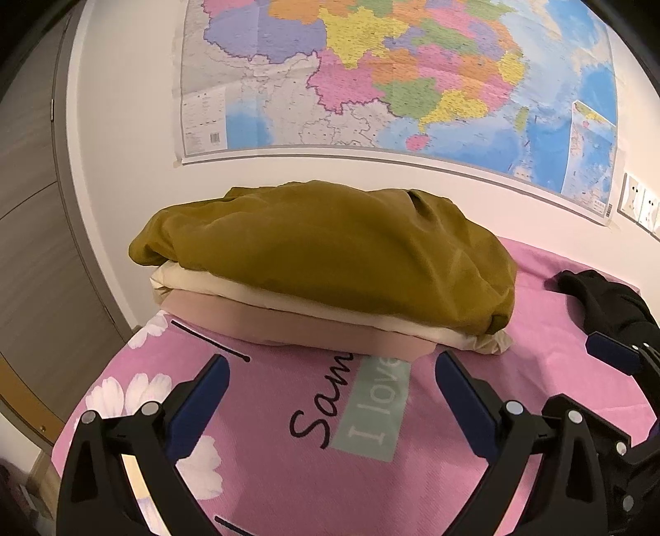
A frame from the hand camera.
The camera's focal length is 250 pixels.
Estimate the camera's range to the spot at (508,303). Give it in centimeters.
17.5 centimeters.
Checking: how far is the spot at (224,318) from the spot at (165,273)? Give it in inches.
4.5 inches.
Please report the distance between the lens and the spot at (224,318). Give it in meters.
0.212 meters.
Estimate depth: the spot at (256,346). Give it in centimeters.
20.4 centimeters.
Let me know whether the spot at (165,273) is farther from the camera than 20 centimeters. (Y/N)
Y.
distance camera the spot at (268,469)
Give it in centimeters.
12.3 centimeters.
